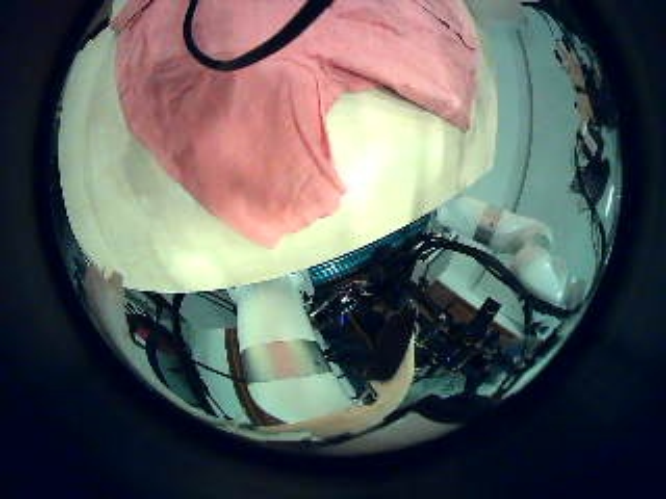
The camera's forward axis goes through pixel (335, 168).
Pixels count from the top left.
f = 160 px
the point at (473, 132) z-depth: 29.9 centimeters.
the point at (431, 50) depth value: 17.7 centimeters.
deeper object, the point at (354, 63) vs the point at (294, 283): The point at (294, 283).
the point at (450, 173) distance from lens: 27.5 centimeters.
the point at (250, 223) range from camera: 12.1 centimeters.
the point at (473, 132) / the point at (294, 283) distance: 48.6 centimeters.
